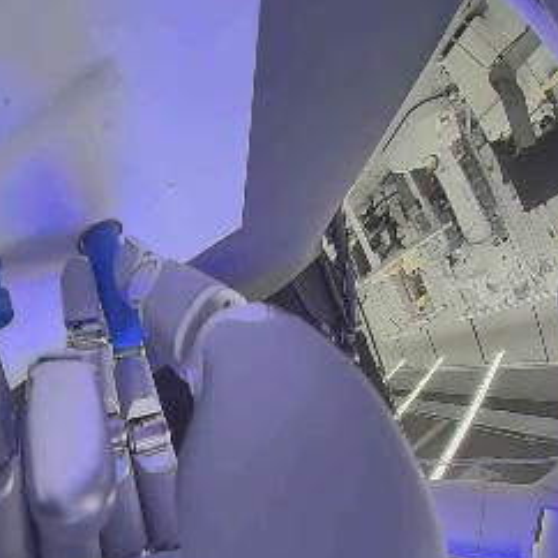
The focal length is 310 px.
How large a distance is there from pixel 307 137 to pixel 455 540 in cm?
43.3

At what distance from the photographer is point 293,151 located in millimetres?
200

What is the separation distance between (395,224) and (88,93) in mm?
3680

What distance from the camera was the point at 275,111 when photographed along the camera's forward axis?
0.152m

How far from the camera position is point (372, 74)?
180 millimetres

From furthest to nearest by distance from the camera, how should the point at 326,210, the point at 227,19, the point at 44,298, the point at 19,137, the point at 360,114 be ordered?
the point at 326,210 → the point at 360,114 → the point at 44,298 → the point at 227,19 → the point at 19,137

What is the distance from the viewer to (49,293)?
0.126 meters

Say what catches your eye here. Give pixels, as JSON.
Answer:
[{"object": "upright blue peg", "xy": [111, 289]}]

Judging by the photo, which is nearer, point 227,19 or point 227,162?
point 227,19

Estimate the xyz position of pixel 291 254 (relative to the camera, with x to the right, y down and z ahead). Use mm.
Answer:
(18, -28, 458)

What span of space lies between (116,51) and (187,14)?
2.2cm

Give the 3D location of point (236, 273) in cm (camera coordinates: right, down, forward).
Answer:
(-4.7, -0.5, 34.5)

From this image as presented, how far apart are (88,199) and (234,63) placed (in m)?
0.069

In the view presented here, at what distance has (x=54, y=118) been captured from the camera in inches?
2.79

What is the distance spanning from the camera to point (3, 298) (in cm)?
7.8

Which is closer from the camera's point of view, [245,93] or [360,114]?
[245,93]

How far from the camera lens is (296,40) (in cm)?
12.0

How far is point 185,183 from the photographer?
148 millimetres
